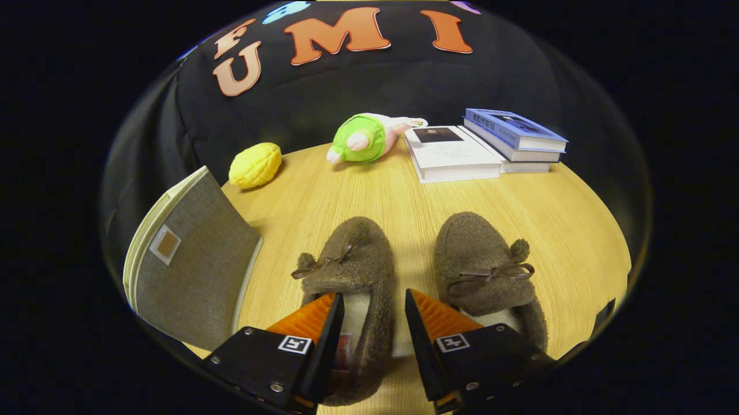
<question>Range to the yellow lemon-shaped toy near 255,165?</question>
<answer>413 mm</answer>
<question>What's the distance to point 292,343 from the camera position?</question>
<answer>61 mm</answer>
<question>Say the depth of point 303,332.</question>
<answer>78 mm</answer>
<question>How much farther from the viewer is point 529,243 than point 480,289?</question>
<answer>82 mm</answer>
